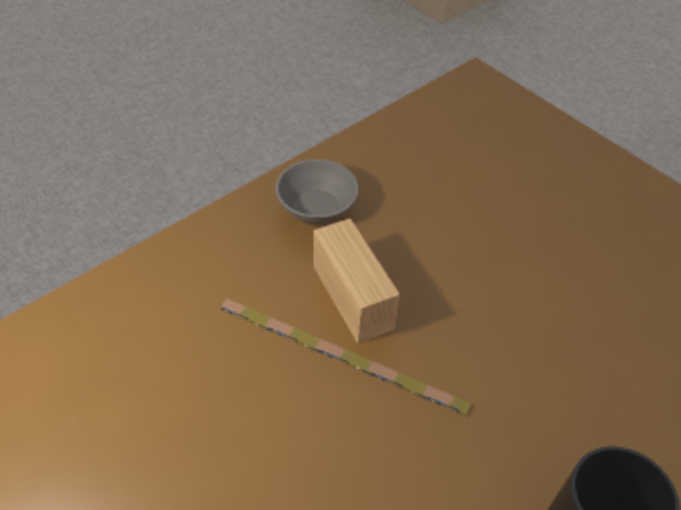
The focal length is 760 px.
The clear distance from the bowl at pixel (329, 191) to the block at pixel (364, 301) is 0.034 m.
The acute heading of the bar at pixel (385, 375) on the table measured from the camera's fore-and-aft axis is 66 degrees.
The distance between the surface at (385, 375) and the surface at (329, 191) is 0.271 m.
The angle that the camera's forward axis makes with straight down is 41 degrees.
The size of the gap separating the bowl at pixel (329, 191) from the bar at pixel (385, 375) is 0.128 m.
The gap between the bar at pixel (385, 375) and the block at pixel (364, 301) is 0.016 m.
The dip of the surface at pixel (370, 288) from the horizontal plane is 0 degrees.
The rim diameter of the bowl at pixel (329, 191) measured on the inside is 0.092 m.
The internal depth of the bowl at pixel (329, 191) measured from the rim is 0.032 m.
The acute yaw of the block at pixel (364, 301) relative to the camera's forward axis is 28 degrees.
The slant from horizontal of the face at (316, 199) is 2 degrees.
